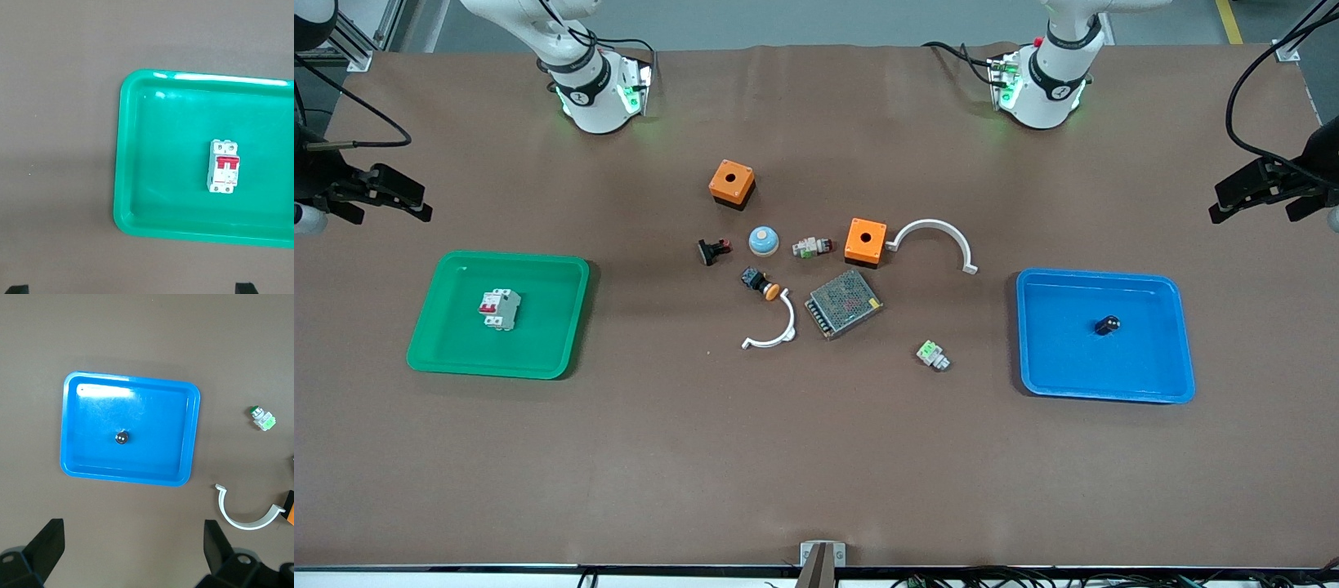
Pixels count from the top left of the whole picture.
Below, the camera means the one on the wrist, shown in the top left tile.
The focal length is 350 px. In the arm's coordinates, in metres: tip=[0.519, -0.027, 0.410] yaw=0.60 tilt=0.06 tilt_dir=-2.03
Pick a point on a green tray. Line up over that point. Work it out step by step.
Green tray: pixel (131, 161)
Going straight down, the gripper lands at: (158, 163)
Error right in the image ~ -0.043 m
Error up in the image ~ 0.004 m
Image right, in the arm's axes = (cos(yaw), sin(yaw)) = (cos(0.60), sin(0.60)) = (0.825, 0.565)
Image up, in the arm's axes = (-sin(yaw), cos(yaw)) = (-0.565, 0.825)
Move = error right * image right + error up * image up = -0.043 * (0.825, 0.565) + 0.004 * (-0.565, 0.825) = (-0.038, -0.021) m
Target = tip + move = (0.519, -0.027) + (-0.038, -0.021) = (0.481, -0.048) m
Length of the move = sqrt((-0.038)**2 + (-0.021)**2) = 0.043 m
Already lined up (within 0.02 m)? 0.043 >= 0.02, so no
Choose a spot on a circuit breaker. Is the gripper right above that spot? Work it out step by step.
Circuit breaker: pixel (224, 166)
Going straight down, the gripper lands at: (158, 163)
Error right in the image ~ 0.096 m
Error up in the image ~ 0.004 m
Image right, in the arm's axes = (cos(yaw), sin(yaw)) = (cos(0.60), sin(0.60)) = (0.825, 0.565)
Image up, in the arm's axes = (-sin(yaw), cos(yaw)) = (-0.565, 0.825)
Move = error right * image right + error up * image up = 0.096 * (0.825, 0.565) + 0.004 * (-0.565, 0.825) = (0.077, 0.058) m
Target = tip + move = (0.519, -0.027) + (0.077, 0.058) = (0.596, 0.031) m
Length of the move = sqrt(0.077**2 + 0.058**2) = 0.096 m
Lined up (within 0.02 m)? 0.096 >= 0.02, so no
